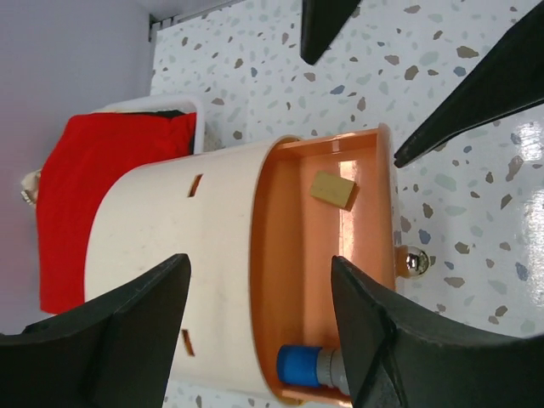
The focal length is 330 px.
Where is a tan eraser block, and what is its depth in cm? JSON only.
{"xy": [331, 189], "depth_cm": 26.2}
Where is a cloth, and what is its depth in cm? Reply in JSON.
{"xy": [100, 146], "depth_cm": 48.3}
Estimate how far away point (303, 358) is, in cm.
23.7
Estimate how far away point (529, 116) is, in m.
0.372
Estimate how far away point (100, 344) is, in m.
0.071
